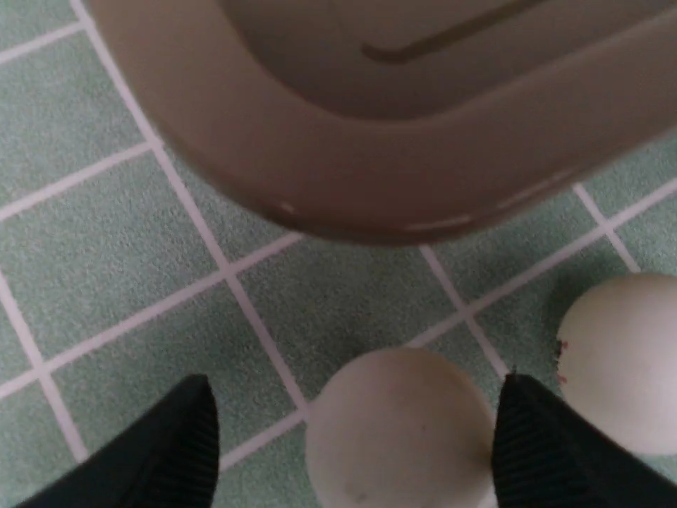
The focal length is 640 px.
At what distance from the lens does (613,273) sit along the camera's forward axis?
0.17m

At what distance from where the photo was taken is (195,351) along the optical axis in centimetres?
15.3

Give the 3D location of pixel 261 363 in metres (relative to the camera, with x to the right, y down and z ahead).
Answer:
(-0.019, 0.027, 0.154)

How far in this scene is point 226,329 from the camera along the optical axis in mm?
155

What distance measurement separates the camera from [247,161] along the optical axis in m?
0.07

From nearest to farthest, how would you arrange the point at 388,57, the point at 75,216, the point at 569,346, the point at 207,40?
the point at 207,40 → the point at 569,346 → the point at 75,216 → the point at 388,57

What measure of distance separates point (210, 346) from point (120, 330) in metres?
0.02

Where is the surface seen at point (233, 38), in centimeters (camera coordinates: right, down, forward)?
(-1.3, -2.7, 7.9)

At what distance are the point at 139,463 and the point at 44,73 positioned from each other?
0.13 meters

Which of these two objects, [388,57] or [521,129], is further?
[388,57]

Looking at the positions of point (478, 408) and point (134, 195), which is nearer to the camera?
point (478, 408)

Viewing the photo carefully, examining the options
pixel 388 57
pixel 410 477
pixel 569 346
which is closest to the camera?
pixel 410 477

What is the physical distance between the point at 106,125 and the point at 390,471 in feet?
0.38

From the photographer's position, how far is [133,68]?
3.02 inches

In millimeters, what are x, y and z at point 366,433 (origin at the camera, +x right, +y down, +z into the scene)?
(5, 34, 119)

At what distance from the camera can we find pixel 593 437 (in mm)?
91

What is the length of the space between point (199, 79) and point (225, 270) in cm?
8.7

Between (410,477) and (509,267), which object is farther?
(509,267)

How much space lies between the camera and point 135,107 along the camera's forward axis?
171mm

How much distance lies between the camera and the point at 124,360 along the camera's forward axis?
150 millimetres

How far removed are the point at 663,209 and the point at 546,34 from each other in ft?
0.20

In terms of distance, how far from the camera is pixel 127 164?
0.17 m

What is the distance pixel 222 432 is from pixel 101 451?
0.202 ft
